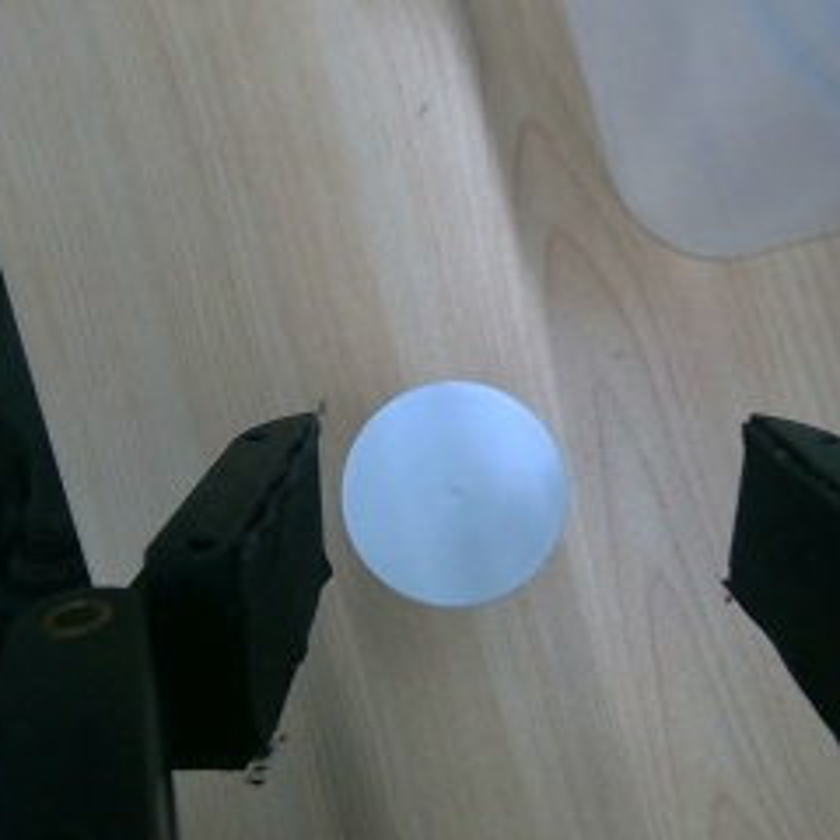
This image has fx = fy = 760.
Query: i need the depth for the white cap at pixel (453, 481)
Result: roughly 13.5 cm
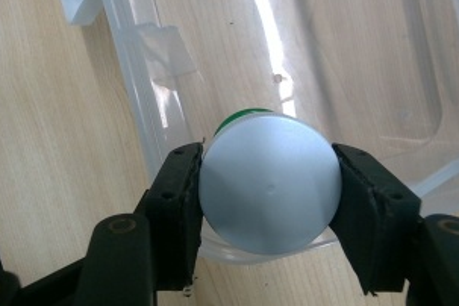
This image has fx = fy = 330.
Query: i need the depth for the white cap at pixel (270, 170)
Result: roughly 8.6 cm
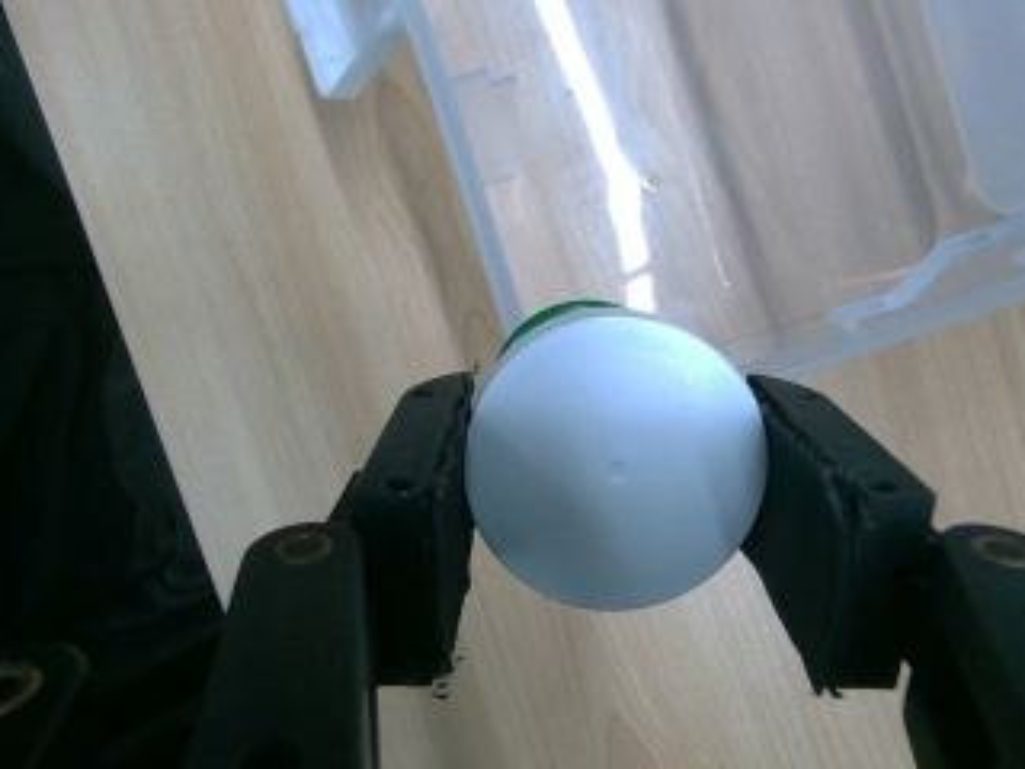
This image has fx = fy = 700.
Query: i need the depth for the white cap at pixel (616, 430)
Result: roughly 8.6 cm
